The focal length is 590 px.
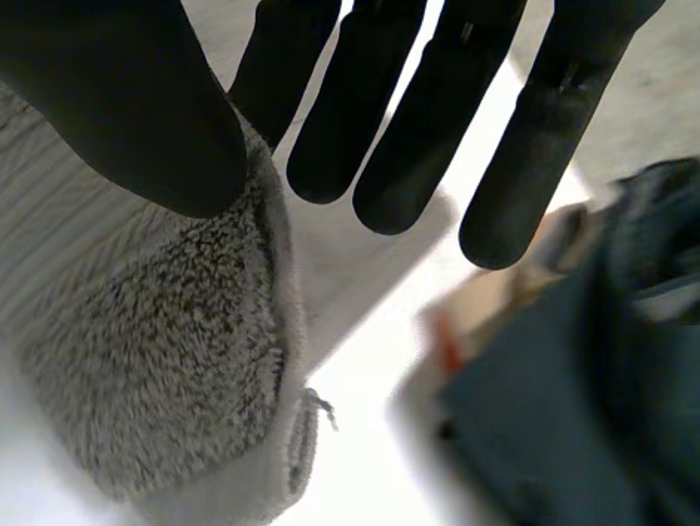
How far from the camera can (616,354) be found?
25.0 centimetres

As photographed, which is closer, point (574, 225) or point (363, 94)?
point (363, 94)

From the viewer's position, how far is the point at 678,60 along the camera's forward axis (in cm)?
60.6

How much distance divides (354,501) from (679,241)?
213 millimetres

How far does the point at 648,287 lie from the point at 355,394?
5.50 inches

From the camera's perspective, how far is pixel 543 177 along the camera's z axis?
120 mm

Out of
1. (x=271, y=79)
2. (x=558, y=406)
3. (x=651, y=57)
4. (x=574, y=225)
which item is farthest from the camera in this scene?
(x=651, y=57)

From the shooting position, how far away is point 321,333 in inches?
10.98

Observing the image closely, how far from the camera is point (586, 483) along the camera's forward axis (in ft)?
0.79

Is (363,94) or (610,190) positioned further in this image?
(610,190)

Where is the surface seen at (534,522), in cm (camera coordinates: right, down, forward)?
(7.9, 11.1, 25.7)

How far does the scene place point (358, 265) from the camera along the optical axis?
1.040 feet

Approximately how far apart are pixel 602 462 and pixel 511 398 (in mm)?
43

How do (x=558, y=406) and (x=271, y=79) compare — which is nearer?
(x=271, y=79)

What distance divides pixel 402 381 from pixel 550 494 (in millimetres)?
90

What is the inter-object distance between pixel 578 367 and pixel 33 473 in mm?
209

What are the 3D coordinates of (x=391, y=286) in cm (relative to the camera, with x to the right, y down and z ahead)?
(2.3, 1.3, 33.2)

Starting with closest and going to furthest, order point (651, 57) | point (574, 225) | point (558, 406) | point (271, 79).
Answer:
point (271, 79) < point (558, 406) < point (574, 225) < point (651, 57)

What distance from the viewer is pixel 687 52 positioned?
601 millimetres

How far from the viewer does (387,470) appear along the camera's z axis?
0.28 metres

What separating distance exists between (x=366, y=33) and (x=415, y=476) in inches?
8.88

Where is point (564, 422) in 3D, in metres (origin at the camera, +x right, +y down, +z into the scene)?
(0.087, 0.065, 0.246)

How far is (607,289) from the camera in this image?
269 mm
